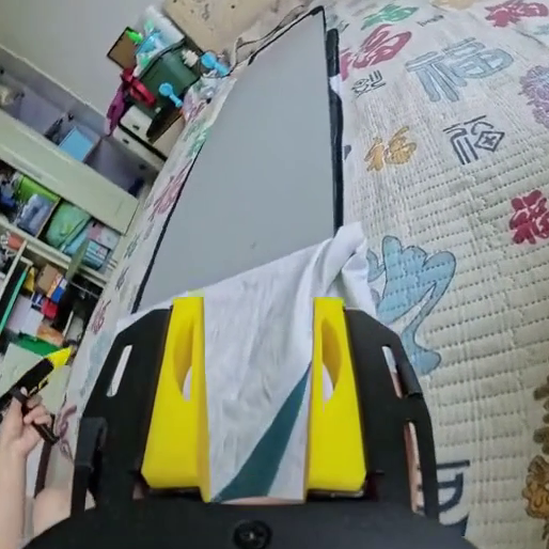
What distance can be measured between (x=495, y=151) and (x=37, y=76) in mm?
4669

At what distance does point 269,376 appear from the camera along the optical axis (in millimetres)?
384

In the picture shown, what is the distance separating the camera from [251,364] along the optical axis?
0.42 meters

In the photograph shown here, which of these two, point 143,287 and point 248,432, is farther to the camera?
point 143,287

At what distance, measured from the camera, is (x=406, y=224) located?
395 millimetres

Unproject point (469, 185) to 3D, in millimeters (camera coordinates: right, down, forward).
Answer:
(262, -125, 356)

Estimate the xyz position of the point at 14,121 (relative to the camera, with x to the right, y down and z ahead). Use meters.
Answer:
(-3.181, -2.031, 2.668)

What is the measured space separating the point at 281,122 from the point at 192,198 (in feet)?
1.24

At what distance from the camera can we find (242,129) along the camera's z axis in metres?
0.99

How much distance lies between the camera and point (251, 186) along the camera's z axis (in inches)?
27.52

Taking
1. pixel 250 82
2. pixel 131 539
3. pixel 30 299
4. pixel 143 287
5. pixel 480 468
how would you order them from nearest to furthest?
pixel 131 539 < pixel 480 468 < pixel 143 287 < pixel 250 82 < pixel 30 299

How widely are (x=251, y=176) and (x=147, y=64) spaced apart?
2.66 m

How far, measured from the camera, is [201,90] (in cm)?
215.3

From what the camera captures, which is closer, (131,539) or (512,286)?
(131,539)

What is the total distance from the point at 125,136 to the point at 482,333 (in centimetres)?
363.6

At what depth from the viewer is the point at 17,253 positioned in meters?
2.68

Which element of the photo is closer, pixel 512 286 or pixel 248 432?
pixel 512 286

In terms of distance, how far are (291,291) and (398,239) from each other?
168 mm

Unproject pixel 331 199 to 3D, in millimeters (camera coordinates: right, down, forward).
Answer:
(93, -123, 484)

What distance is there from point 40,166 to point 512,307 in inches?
168.94

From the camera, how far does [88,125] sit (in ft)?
11.38

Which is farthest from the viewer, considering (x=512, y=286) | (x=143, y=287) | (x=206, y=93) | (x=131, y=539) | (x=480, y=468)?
(x=206, y=93)

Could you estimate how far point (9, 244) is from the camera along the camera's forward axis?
2683 millimetres
